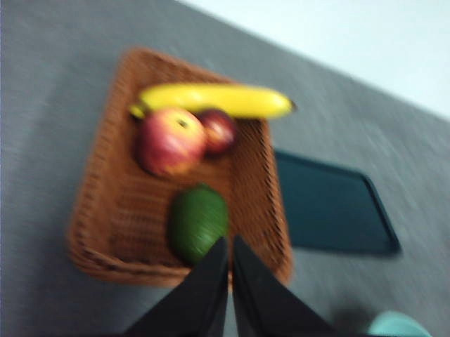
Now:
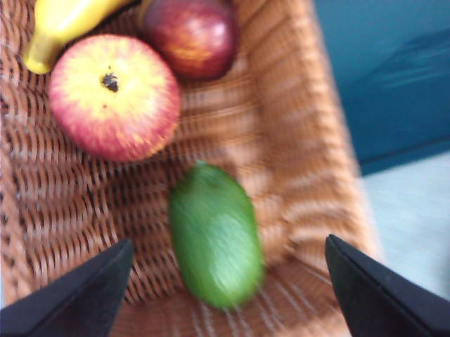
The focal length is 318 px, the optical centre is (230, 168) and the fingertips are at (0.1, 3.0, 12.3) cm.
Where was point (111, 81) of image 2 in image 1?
[182, 122]
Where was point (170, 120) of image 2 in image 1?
[197, 154]
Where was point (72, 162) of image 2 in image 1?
[129, 160]
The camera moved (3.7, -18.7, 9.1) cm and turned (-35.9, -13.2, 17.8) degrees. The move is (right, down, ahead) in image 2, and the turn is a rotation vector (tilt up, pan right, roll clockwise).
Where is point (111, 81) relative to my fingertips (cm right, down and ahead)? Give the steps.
Match in image 1: (182, 122)
Lens distortion: small
With the camera's turn undone = (182, 122) rotated by (35.9, 13.2, -17.8) degrees = (199, -120)
Shift in y = -120 - 81 = -201 px
Pixels from centre = -120 - 168 = -288 px
Depth = (focal length * move down - pixels from centre * move ahead) / shift = (318 * (-18.7) - (-288) * 9.1) / (-201) = (-5946.6 - (-2620.8)) / (-201) = -3325.8 / (-201) = 16.5 cm
Right of the camera = (x - centre x) * depth / focal length = (111 - 230) * 16.5 / 318 = -6.2 cm
Down from the camera = (y - centre y) * depth / focal length = (81 - 168) * 16.5 / 318 = -4.5 cm
Offset = (right, down, depth) - fingertips = (-6.2, -4.5, 16.5) - (0.1, 3.0, 12.3) = (-6.3, -7.5, 4.2) cm
Is that point where the fingertips would close? no
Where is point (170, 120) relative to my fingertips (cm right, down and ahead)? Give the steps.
Match in image 1: (197, 154)
Lens distortion: small
With the camera's turn undone = (197, 154) rotated by (35.9, 13.2, -17.8) degrees = (232, -79)
Shift in y = -79 - 120 = -199 px
Pixels from centre = -79 - 168 = -247 px
Depth = (focal length * move down - pixels from centre * move ahead) / shift = (318 * (-18.7) - (-247) * 9.1) / (-199) = (-5946.6 - (-2247.7)) / (-199) = -3698.9 / (-199) = 18.6 cm
Right of the camera = (x - centre x) * depth / focal length = (170 - 230) * 18.6 / 318 = -3.5 cm
Down from the camera = (y - centre y) * depth / focal length = (120 - 168) * 18.6 / 318 = -2.8 cm
Offset = (right, down, depth) - fingertips = (-3.5, -2.8, 18.6) - (0.1, 3.0, 12.3) = (-3.6, -5.8, 6.3) cm
Is that point where the fingertips would close? no
